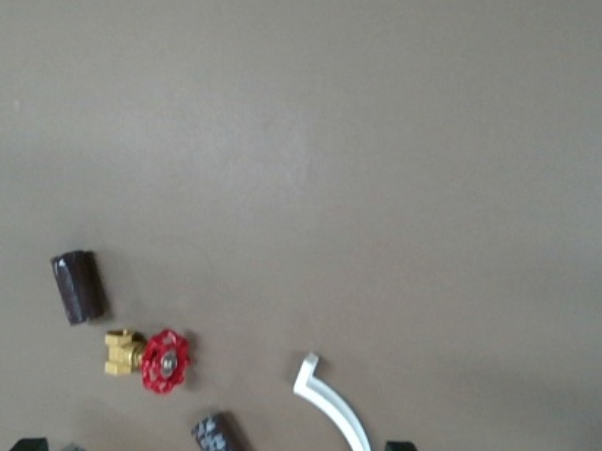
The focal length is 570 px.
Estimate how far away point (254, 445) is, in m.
0.47
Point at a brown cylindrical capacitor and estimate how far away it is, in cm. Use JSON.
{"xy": [73, 268], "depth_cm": 48.3}
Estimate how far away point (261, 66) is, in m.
0.44
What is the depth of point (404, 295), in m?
0.42
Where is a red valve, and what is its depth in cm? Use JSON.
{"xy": [164, 360], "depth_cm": 44.6}
